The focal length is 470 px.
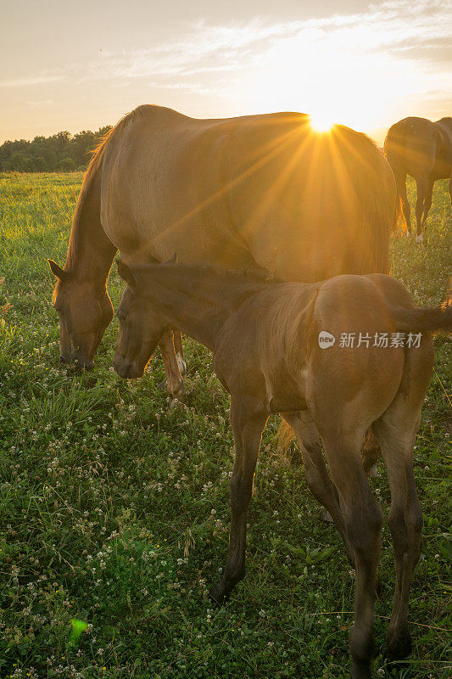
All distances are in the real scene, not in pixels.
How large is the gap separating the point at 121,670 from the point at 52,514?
47.2 inches

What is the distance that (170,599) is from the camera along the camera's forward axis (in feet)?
9.24

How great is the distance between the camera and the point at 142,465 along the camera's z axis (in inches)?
152

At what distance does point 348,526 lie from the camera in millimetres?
2166

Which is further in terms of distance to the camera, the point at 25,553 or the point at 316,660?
the point at 25,553

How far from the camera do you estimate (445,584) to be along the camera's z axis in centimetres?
280

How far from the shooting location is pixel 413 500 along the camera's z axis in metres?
2.33

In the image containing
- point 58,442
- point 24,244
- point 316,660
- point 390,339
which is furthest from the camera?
point 24,244

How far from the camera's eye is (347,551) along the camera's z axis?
3.05 meters

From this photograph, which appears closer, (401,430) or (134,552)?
(401,430)

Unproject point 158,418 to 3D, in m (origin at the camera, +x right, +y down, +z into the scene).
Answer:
(-0.63, 0.73, 4.34)

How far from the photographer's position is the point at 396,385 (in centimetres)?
212

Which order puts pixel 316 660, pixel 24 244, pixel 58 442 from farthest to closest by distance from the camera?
pixel 24 244 > pixel 58 442 > pixel 316 660

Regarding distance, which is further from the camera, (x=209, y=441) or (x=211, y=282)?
(x=209, y=441)

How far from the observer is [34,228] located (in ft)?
34.6

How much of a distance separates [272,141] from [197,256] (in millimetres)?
1054

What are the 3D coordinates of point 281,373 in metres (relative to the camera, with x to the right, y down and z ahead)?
(0.30, 0.18, 2.55)

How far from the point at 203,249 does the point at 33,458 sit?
2126mm

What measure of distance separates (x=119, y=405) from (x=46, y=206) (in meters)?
11.3

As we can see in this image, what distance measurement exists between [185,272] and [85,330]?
7.84 feet

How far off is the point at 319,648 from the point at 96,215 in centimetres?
467

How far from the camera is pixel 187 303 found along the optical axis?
132 inches

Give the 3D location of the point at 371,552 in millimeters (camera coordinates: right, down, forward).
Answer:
(658, 962, 2127)
